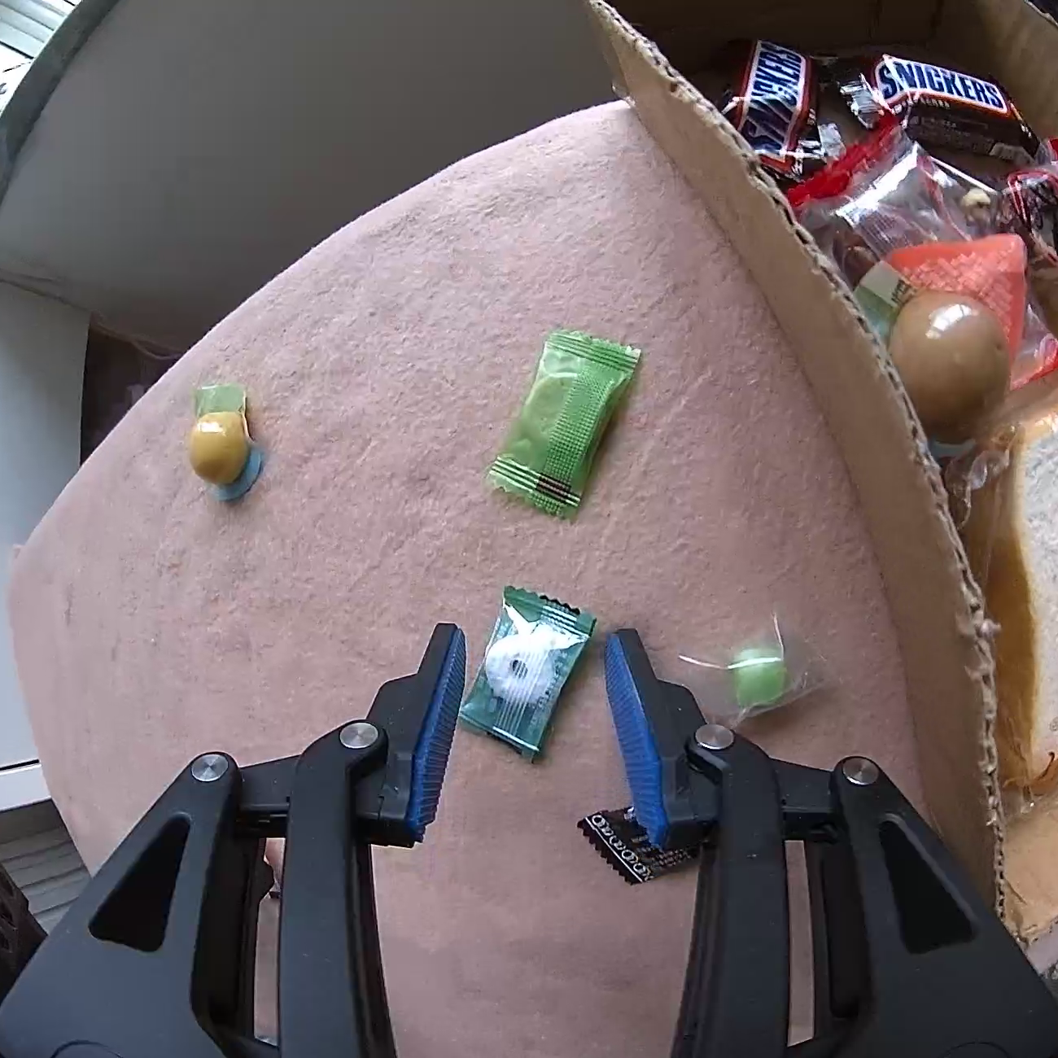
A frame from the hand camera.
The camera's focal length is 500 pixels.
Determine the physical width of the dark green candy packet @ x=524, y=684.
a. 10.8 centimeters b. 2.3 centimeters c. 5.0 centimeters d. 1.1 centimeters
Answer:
b
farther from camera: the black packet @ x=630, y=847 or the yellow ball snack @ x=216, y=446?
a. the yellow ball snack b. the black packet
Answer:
a
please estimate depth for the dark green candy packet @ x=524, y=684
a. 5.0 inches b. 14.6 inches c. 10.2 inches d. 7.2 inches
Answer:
a
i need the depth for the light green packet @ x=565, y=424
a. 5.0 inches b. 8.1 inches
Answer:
a
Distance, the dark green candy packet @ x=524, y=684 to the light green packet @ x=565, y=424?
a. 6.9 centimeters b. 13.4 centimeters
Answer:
a
